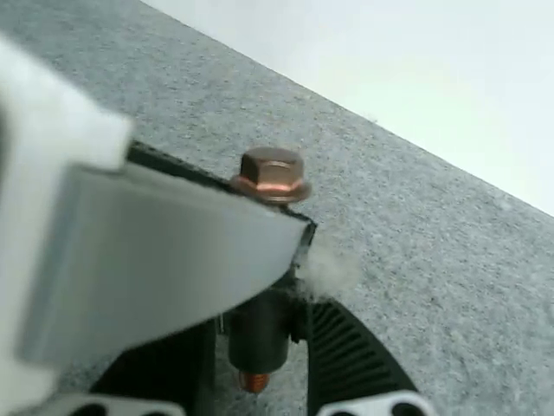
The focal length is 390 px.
[INFO] closer one (the spot at pixel (x=362, y=50), the spot at pixel (x=509, y=384)): the spot at pixel (x=509, y=384)
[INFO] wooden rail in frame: false
[INFO] black sleeve in frame: true
[INFO] depth of the spot at pixel (x=537, y=254): 328 millimeters
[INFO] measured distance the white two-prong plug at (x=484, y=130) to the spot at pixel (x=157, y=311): no white two-prong plug in view
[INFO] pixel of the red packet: can't see any red packet
